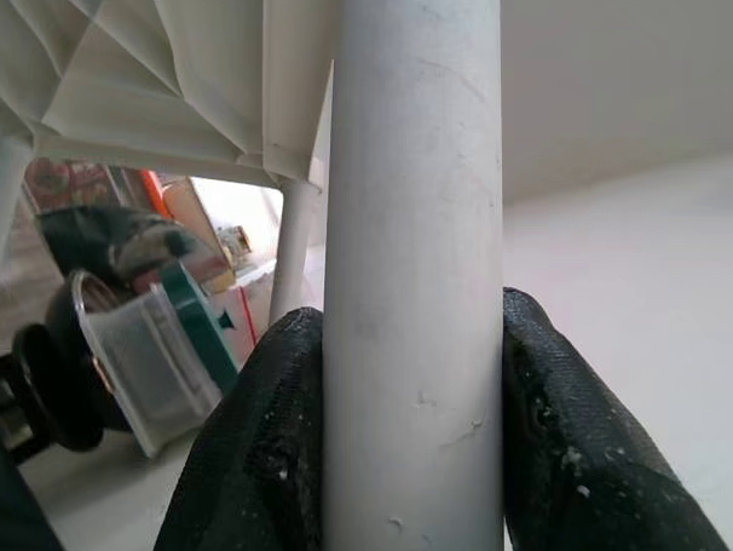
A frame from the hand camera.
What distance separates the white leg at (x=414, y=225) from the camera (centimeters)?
The camera is 7.0 centimeters from the white leg at (x=414, y=225).
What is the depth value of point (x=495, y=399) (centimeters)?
I'd say 7.2 centimeters.
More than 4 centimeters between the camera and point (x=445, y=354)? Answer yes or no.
Yes
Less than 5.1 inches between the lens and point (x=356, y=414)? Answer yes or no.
Yes
